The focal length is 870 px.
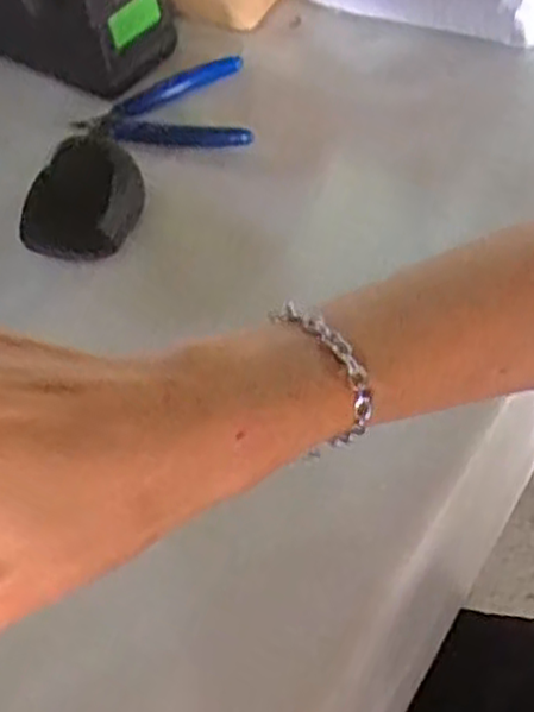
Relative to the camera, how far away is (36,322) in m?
0.498

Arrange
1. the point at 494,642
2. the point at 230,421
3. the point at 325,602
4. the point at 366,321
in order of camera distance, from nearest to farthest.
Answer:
the point at 230,421 → the point at 366,321 → the point at 325,602 → the point at 494,642

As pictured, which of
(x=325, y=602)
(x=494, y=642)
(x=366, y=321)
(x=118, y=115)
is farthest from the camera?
(x=118, y=115)

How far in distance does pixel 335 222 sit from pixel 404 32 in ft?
0.563

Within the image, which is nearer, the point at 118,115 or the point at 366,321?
the point at 366,321

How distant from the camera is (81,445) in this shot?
22.8 centimetres

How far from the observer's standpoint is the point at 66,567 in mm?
228

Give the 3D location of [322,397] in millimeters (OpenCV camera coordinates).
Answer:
(17, 13, 261)

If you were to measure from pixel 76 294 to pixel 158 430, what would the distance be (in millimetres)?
285

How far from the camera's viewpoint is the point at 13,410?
0.739ft

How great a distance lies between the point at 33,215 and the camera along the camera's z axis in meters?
0.508

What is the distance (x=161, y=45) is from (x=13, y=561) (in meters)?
0.486

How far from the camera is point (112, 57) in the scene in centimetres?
58.8

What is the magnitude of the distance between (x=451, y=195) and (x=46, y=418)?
1.216ft

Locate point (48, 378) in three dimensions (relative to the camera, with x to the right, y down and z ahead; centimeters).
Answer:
(-5.9, 0.6, 23.7)

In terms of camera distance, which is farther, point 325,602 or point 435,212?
point 435,212

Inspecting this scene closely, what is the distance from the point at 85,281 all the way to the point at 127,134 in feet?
0.414

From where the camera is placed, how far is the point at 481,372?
29.9 centimetres

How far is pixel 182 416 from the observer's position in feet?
0.790

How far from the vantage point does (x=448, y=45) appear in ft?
1.967

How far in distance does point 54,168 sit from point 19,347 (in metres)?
0.282

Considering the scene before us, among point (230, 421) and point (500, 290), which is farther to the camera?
point (500, 290)

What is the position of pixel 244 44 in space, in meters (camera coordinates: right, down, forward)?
(-0.015, -0.218, 0.631)
